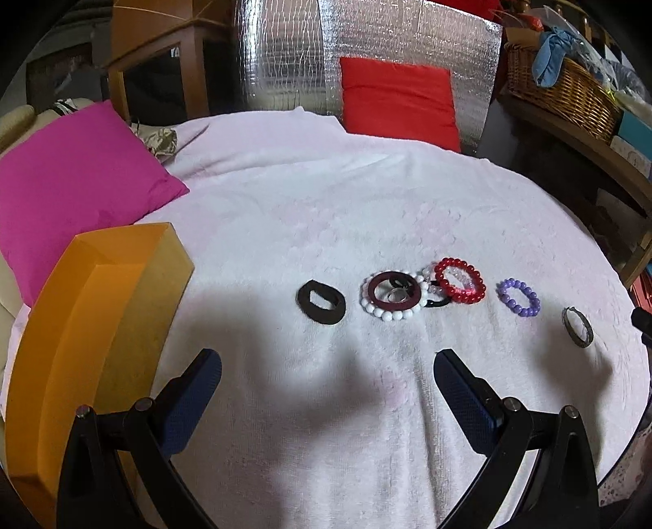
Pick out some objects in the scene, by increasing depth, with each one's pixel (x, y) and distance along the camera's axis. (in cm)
- purple bead bracelet: [534, 308]; 20.8 cm
- black hair tie: [319, 315]; 21.7 cm
- red bead bracelet: [469, 296]; 22.5 cm
- black hair tie: [397, 281]; 23.8 cm
- red pillow: [381, 99]; 63.4 cm

